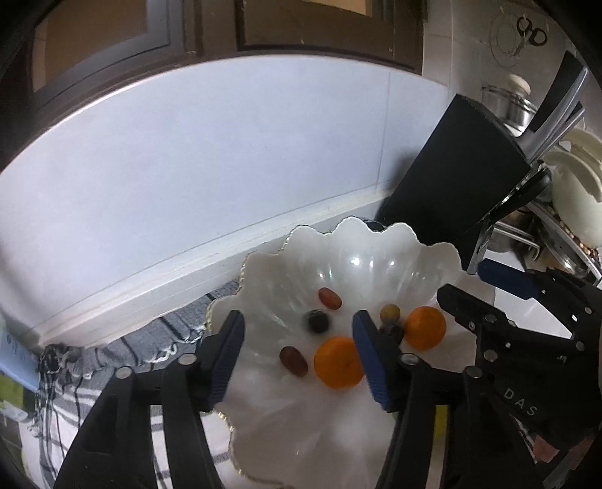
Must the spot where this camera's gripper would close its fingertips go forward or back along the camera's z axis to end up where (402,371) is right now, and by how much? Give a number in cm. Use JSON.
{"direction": "back", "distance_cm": 6.0}

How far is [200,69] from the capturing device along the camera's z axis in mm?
131

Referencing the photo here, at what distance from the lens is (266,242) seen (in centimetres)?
27.4

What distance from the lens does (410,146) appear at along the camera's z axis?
322 millimetres

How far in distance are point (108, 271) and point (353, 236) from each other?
281 mm

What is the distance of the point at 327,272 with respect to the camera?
0.252 m

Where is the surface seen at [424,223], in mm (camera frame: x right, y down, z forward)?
(158, -41, 257)

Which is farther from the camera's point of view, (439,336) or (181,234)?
(181,234)

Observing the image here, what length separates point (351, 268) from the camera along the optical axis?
10.07 inches

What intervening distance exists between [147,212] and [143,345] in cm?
15.0

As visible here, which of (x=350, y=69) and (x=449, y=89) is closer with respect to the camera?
(x=350, y=69)

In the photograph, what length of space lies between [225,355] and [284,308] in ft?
0.469

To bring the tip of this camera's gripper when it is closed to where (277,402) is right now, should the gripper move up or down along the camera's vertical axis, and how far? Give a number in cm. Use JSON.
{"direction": "down", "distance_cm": 9.0}

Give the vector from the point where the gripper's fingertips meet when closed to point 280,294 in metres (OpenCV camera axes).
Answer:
(-0.018, 0.004, 0.097)

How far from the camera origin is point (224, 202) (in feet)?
0.758

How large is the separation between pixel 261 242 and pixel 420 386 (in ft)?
0.776

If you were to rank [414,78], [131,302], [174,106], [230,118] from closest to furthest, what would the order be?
1. [174,106]
2. [230,118]
3. [131,302]
4. [414,78]

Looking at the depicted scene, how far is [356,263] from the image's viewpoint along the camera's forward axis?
256 mm

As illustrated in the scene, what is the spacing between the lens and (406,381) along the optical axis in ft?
0.221

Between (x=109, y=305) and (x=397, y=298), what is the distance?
0.339 m

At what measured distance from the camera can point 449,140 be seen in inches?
7.14

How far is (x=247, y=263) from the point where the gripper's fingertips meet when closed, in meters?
0.095

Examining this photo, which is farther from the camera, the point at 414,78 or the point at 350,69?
the point at 414,78

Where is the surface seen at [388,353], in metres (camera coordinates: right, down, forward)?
(0.035, 0.039, 0.080)

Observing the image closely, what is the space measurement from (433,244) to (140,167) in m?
0.311

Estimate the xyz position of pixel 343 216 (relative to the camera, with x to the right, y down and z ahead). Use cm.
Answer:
(6.3, -5.5, 31.8)

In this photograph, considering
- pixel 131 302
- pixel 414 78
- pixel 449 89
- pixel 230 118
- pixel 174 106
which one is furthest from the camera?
pixel 449 89
